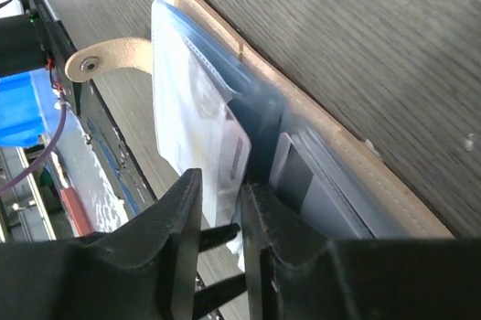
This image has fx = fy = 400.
To grasp the holder located at (321, 180), the jaws have to slide right.
